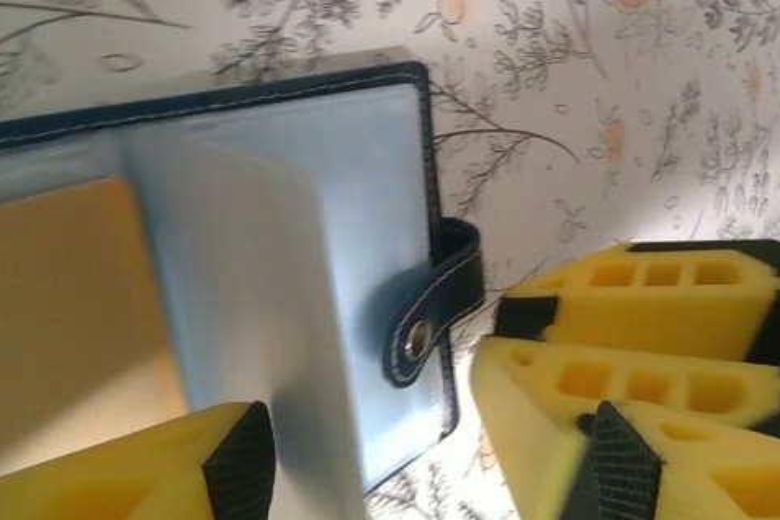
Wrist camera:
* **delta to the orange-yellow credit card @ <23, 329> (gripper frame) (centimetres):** left by 6.4, up by 1.0 and forward by 1.1
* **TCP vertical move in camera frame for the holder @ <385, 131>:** up
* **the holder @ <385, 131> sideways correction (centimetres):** left by 1.0
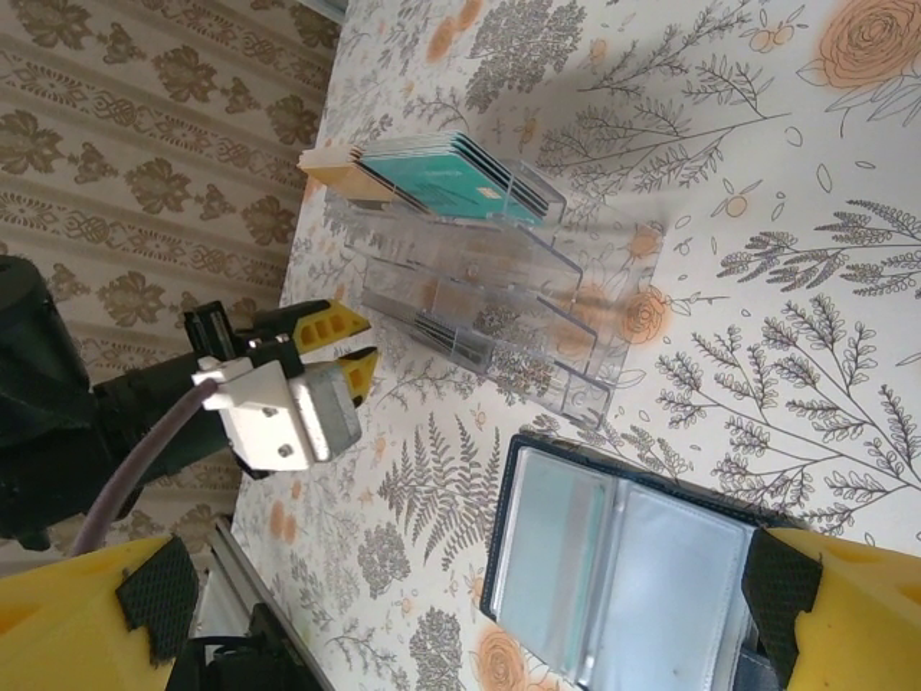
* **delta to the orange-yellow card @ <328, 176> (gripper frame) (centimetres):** left by 7.9, up by 2.2 and forward by 27.3
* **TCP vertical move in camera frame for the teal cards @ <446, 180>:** up
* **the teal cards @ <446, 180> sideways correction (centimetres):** left by 0.8
